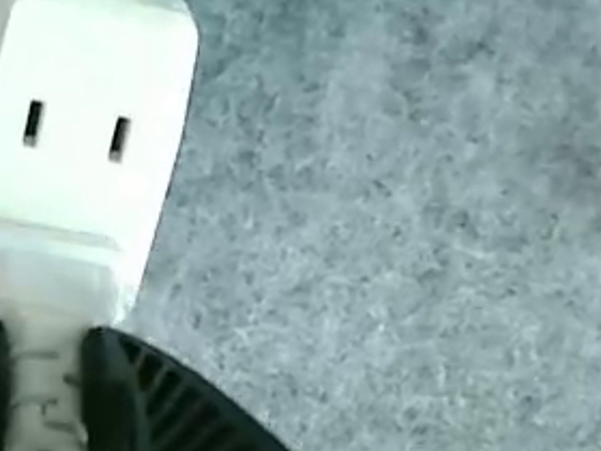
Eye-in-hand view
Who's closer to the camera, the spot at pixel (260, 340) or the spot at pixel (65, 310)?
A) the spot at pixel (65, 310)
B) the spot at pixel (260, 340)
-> A
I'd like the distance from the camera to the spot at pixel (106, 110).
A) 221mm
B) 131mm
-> B
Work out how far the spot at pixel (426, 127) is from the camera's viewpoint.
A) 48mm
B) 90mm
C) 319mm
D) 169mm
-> D
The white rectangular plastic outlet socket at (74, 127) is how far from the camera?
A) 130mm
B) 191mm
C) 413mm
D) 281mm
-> A
